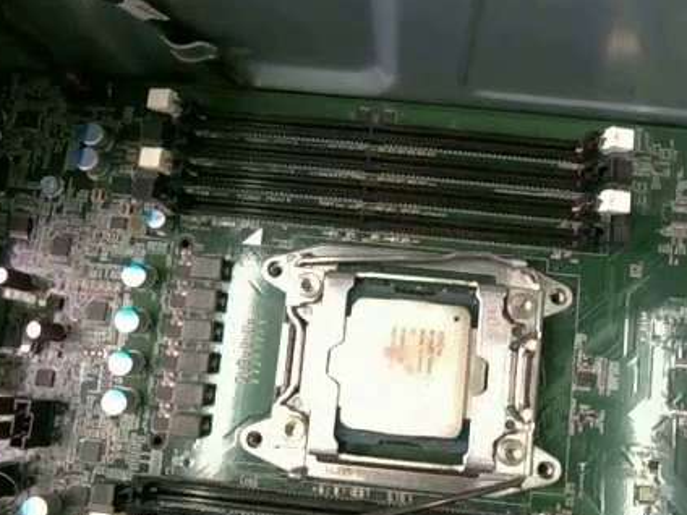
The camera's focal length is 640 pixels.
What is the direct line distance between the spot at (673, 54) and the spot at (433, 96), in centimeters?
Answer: The vector from the spot at (673, 54) to the spot at (433, 96) has a length of 7.6 cm.
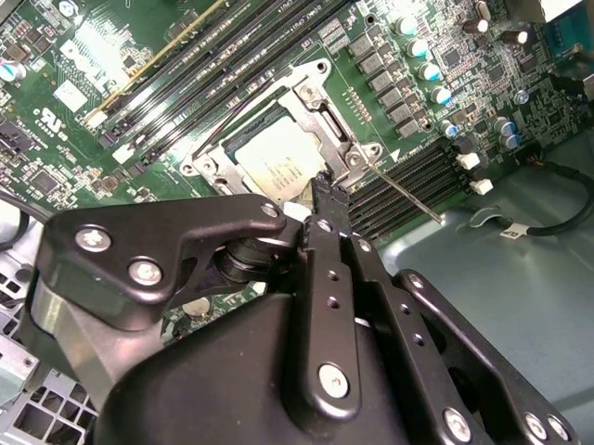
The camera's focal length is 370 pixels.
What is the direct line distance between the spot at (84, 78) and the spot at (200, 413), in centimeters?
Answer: The vector from the spot at (84, 78) to the spot at (200, 413) has a length of 19.2 cm.
